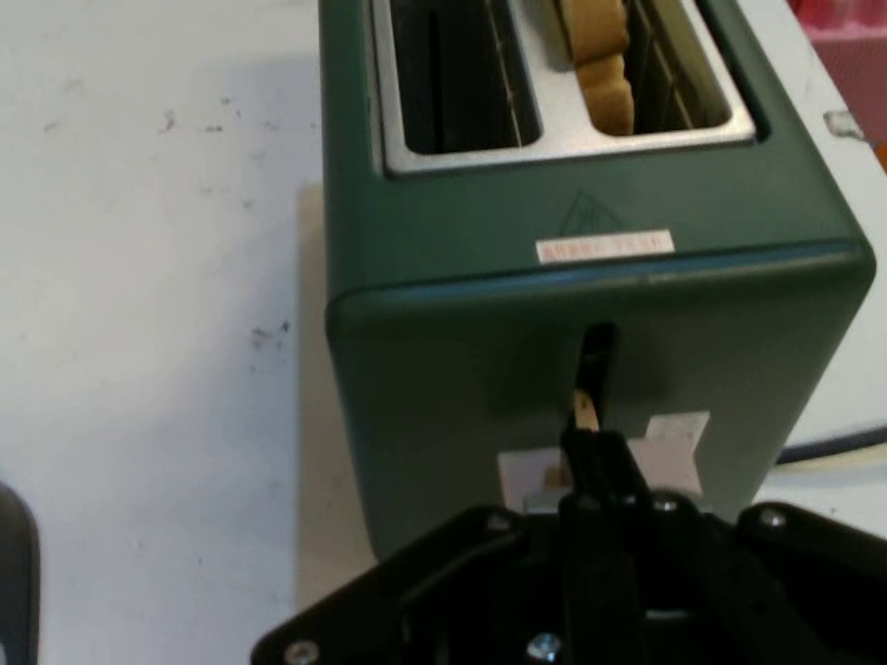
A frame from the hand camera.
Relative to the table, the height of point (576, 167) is 16 centimeters.
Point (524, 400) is 12 centimeters above the table.
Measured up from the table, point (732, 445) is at 8 centimeters.
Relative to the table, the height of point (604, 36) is 17 centimeters.
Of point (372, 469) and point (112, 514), point (372, 469) is higher.
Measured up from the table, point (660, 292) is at 16 centimeters.
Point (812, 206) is 16 centimeters above the table.
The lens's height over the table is 30 centimeters.
